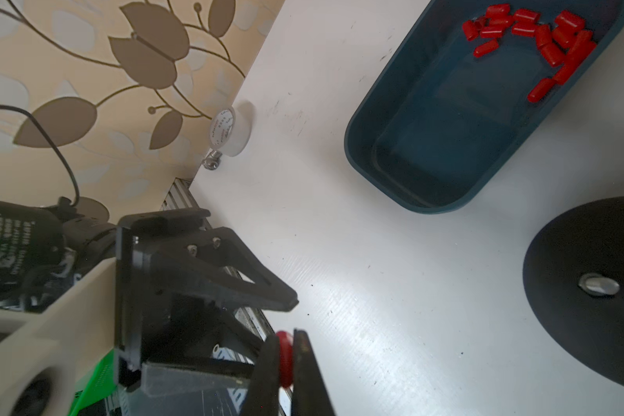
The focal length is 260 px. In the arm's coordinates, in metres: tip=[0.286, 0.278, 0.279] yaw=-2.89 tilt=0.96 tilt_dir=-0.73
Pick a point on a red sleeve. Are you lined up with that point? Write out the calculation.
Red sleeve: at (284, 360)
Going straight down, the gripper lands at: (431, 306)
Offset right in the image ≈ 0.006 m (measured parallel to the ground, though from here the point appears left of the landing spot)
Offset up in the image ≈ -0.001 m
Image right, in the arm's axes = (cos(yaw), sin(yaw)) = (cos(-2.89), sin(-2.89)) = (-0.969, -0.249)
Image up, in the arm's axes = (-sin(yaw), cos(yaw)) = (0.249, -0.969)
Move = offset right × image right + offset up × image up = 0.006 × (-0.969, -0.249) + (-0.001) × (0.249, -0.969) = (-0.006, -0.001) m
Goal = tip + move = (0.286, 0.278) + (-0.006, -0.001) = (0.280, 0.277) m
Length of the move = √((-0.006)² + (-0.001)²) = 0.006 m
Lined up (within 0.02 m)? 0.006 < 0.02, so yes
